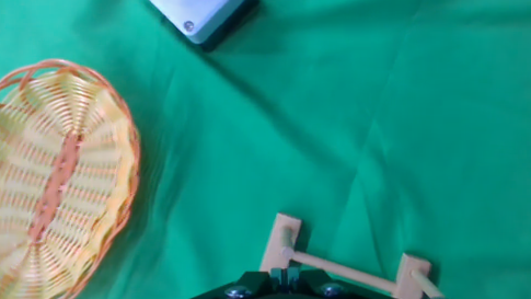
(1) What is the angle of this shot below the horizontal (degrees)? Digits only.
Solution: 86
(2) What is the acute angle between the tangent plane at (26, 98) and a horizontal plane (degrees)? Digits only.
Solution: 45
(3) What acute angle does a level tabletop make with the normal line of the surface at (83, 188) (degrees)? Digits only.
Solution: 84
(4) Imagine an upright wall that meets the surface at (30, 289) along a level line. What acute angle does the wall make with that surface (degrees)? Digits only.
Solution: 66
